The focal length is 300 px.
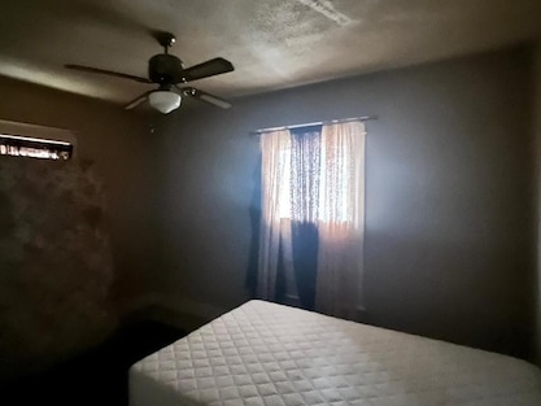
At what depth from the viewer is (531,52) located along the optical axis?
89.3 inches

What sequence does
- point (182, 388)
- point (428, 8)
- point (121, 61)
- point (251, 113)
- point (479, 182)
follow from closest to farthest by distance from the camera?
point (182, 388) < point (428, 8) < point (121, 61) < point (479, 182) < point (251, 113)

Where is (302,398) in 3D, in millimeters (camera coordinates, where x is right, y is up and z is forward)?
(120, -860, 1374)

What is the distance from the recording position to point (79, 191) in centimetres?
250

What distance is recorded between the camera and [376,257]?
2.70 meters

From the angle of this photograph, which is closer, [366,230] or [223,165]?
[366,230]

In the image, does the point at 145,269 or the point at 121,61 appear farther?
the point at 145,269

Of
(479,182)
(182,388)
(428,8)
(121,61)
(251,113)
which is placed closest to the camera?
(182,388)

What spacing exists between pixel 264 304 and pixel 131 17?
7.17 ft

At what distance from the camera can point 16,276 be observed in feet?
6.55

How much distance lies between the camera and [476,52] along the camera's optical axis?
2.35 m

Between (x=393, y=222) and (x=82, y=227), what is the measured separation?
2708mm

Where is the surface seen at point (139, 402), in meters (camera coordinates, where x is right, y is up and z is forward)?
(-0.65, -0.97, 1.39)

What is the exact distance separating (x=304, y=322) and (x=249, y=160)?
169cm

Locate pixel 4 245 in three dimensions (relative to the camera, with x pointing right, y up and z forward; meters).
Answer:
(-2.02, -0.33, 1.95)

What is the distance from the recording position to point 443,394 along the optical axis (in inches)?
59.7

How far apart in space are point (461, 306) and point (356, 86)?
1902 millimetres

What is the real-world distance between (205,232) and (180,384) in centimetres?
218

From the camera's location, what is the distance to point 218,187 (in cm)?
334

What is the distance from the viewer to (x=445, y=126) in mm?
2473

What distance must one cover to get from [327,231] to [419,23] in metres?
1.64

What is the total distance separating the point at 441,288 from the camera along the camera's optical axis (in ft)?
8.29

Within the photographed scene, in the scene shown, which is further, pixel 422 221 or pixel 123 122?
pixel 123 122
